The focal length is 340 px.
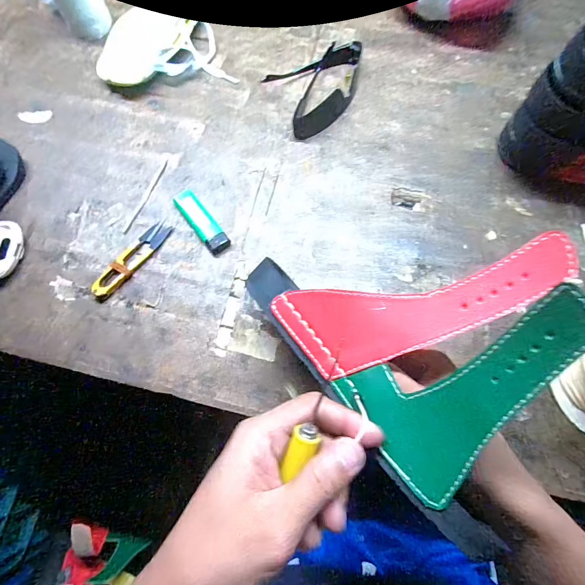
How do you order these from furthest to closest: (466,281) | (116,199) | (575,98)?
(116,199) → (575,98) → (466,281)

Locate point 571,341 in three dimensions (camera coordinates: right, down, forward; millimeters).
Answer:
(126, 22, 154)

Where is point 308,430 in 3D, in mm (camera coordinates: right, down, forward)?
(9, 79, 194)

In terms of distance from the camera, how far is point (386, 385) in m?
0.214

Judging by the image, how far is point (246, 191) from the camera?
382 millimetres

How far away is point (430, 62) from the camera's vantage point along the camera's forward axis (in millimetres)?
434

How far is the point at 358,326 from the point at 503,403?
92 millimetres

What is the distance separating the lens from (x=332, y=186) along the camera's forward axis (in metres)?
0.379

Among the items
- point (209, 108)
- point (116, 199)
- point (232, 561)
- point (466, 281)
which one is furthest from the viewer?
point (209, 108)

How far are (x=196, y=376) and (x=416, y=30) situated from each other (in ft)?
1.688

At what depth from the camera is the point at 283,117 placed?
0.411 m

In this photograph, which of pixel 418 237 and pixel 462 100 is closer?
pixel 418 237

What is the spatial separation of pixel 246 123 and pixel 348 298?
0.284 metres

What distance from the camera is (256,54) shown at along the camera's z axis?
0.442m

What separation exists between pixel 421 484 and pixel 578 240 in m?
0.323

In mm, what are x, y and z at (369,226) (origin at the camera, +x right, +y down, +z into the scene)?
(83, -71, 365)

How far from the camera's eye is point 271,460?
192mm

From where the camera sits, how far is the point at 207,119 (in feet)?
1.344

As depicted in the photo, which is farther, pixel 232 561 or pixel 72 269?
pixel 72 269

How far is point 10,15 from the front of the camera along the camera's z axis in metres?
0.455

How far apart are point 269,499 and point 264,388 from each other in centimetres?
13.7

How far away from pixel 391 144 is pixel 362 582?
18.41 inches

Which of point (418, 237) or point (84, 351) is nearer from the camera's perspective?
point (84, 351)
